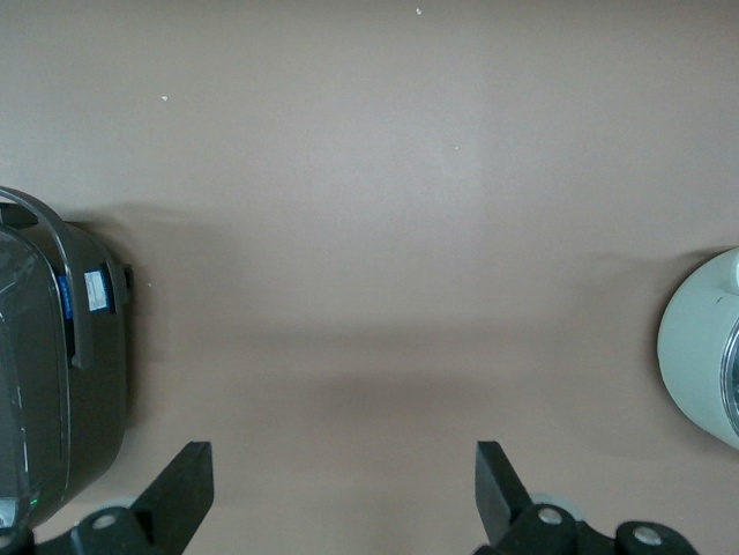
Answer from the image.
In camera coordinates, the point at x=345, y=66 has a depth of 56 centimetres.
In camera coordinates, the point at x=122, y=264 has a depth of 59 centimetres.
In camera coordinates, the point at x=662, y=352 has a depth of 54 centimetres.
In camera coordinates, the point at x=206, y=243 has a depth of 60 centimetres.
In camera coordinates, the point at x=303, y=172 has a depth of 58 centimetres.
In camera coordinates, the point at x=329, y=497 has a depth of 62 centimetres.
The distance from the camera to the point at x=382, y=26 is 55 centimetres.
